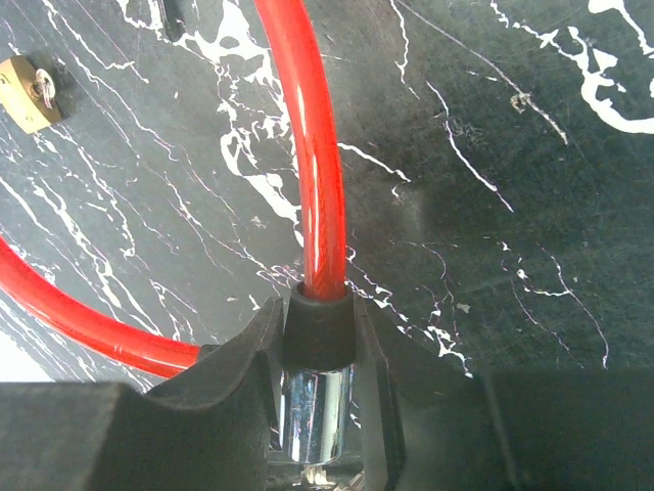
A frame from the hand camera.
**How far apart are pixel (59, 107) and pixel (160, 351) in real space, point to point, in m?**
Roughly 0.175 meters.

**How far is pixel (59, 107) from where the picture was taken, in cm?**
Roughly 25.0 centimeters.

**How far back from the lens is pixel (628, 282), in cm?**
I'd estimate 15.1 centimeters.

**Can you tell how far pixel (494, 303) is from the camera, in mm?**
Roughly 183 millimeters from the viewpoint.

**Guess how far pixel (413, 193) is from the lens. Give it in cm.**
The depth is 17.2 centimeters.

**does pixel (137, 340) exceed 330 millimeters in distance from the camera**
no

